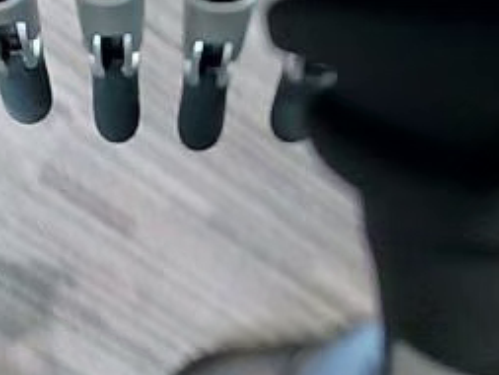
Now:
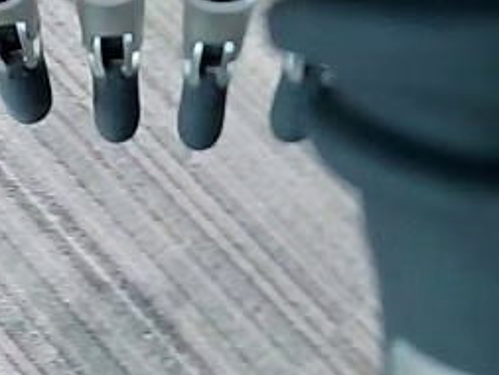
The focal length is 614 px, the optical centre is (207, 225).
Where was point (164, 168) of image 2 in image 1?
out of view
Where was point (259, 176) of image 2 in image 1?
out of view
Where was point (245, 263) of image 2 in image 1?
out of view
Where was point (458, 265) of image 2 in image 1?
on the gripper
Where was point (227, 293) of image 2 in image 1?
out of view
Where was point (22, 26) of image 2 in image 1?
on the gripper
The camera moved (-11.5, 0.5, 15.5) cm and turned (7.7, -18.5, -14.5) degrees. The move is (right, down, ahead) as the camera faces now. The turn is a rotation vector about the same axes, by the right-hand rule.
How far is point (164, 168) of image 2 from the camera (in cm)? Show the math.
Same point in image 1: out of view, so can't triangulate
Estimated depth ≈ 49.5 cm
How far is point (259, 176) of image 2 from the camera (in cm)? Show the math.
Same point in image 1: out of view, so can't triangulate
Estimated depth ≈ 50.0 cm
